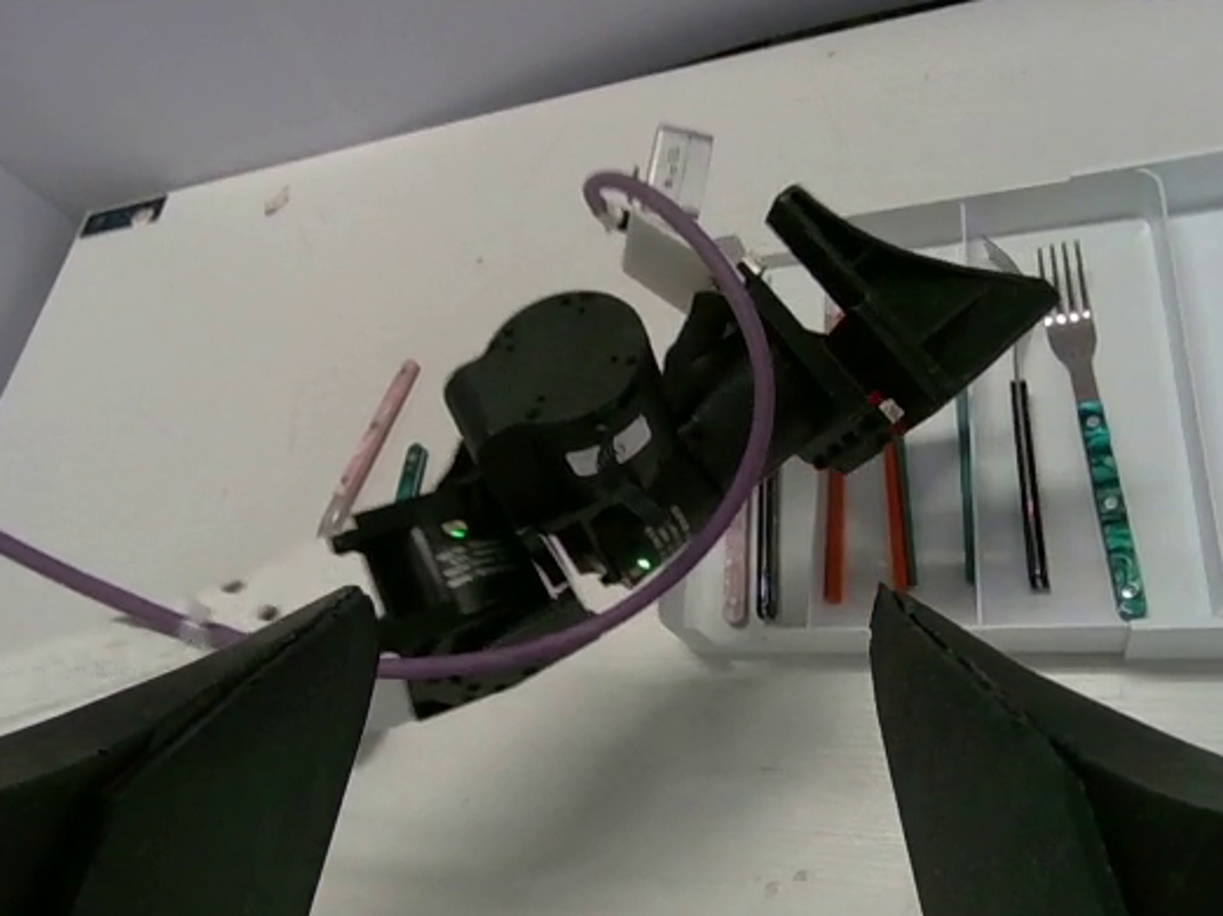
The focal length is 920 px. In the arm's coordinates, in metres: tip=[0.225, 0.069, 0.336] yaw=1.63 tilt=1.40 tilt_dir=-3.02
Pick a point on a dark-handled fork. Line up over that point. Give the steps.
Dark-handled fork: at (1069, 326)
Spot straight below the gripper: (893, 867)
Gap right in the picture ~ 0.128 m
Gap up in the picture ~ 0.275 m
Picture right, in the arm's axes = (cos(yaw), sin(yaw)) = (cos(1.63), sin(1.63)) = (-0.059, 0.998)
Picture up, in the arm's axes = (-sin(yaw), cos(yaw)) = (-0.998, -0.059)
Move = gap right * picture right + gap up * picture up = 0.128 * (-0.059, 0.998) + 0.275 * (-0.998, -0.059) = (-0.282, 0.112) m
Target = tip + move = (0.225, 0.069) + (-0.282, 0.112) = (-0.057, 0.181) m
Distance to move = sqrt((-0.282)**2 + 0.112**2) = 0.303 m
Already lined up (within 0.02 m)? 0.303 >= 0.02, so no
